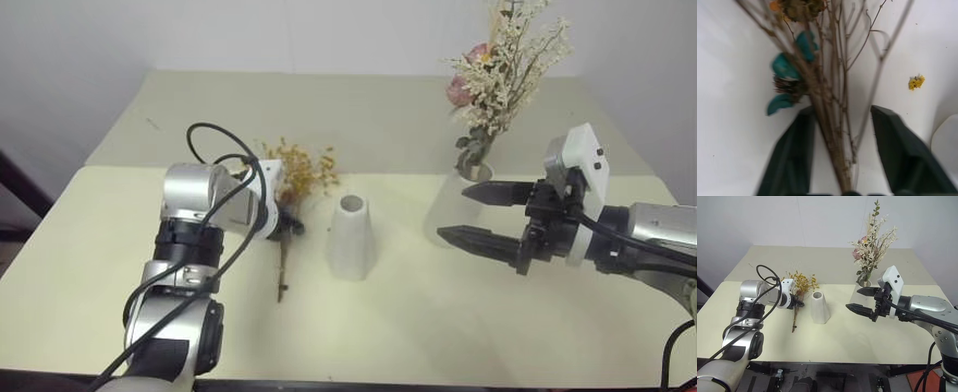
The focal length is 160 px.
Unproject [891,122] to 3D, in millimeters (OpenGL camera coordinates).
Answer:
(31, -11, -78)

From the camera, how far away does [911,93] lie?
135mm

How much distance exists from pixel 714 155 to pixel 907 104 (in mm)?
149

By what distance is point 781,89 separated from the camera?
0.100 m

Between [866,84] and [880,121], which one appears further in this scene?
[866,84]

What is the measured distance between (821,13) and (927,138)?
13.3 cm

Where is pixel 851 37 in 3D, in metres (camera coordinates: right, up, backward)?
(0.017, 0.046, -0.119)

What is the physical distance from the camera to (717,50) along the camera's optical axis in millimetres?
103

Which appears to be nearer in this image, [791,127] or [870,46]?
[791,127]

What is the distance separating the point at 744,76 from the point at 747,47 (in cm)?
1.9

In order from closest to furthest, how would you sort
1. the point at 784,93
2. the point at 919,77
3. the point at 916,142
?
1. the point at 916,142
2. the point at 784,93
3. the point at 919,77

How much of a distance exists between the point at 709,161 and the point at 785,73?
0.079 m

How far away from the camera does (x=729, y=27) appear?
4.04 inches

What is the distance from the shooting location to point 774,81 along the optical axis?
4.15 inches

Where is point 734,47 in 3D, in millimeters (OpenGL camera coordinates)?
(-62, 34, -104)

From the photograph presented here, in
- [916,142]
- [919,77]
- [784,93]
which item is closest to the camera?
[916,142]

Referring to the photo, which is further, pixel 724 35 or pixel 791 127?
pixel 724 35

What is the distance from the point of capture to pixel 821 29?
0.344 feet

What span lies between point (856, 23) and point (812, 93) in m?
0.065

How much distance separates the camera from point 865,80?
0.122m

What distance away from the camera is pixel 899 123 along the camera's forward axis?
0.077 meters

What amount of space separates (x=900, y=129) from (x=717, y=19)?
4.99 inches

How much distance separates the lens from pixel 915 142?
7.0 cm
